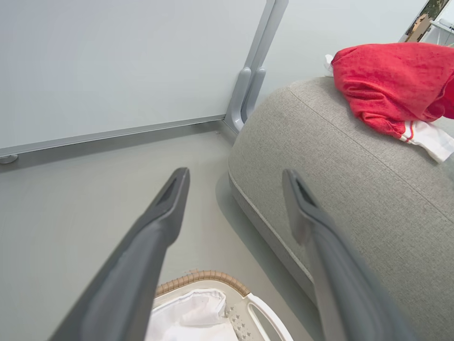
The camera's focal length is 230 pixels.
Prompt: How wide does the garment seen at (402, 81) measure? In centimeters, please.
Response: 18.2

